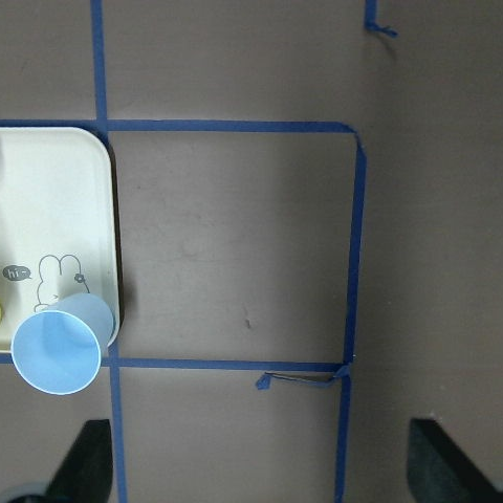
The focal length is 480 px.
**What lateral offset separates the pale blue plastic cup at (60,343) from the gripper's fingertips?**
Left 169mm

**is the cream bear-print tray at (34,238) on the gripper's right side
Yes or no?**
No

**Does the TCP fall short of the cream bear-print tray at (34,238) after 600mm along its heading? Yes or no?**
No

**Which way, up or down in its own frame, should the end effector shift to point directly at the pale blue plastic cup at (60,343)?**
Down

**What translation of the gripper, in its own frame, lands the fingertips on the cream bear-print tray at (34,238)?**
Left 199mm, up 39mm, forward 314mm

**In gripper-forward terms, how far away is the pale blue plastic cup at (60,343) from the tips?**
290mm

